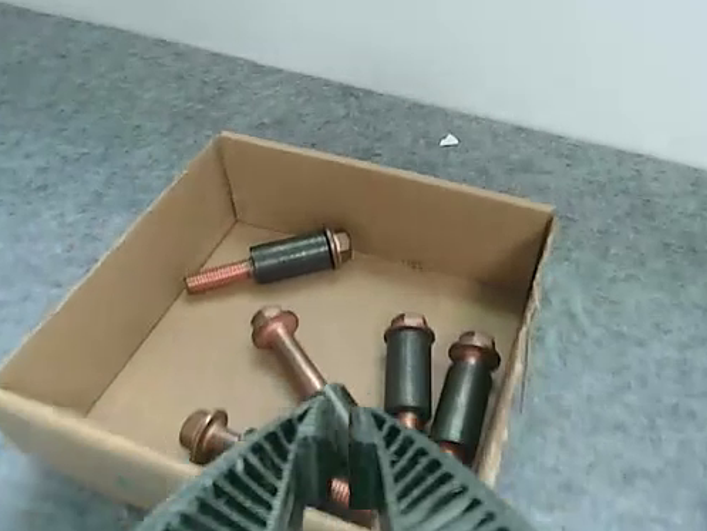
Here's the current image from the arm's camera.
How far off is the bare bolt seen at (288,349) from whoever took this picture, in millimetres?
254 mm
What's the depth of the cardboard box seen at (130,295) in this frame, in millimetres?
258 mm
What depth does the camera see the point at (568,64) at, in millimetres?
343 mm
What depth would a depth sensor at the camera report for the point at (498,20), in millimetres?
344 mm
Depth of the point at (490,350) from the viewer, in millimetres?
242 mm
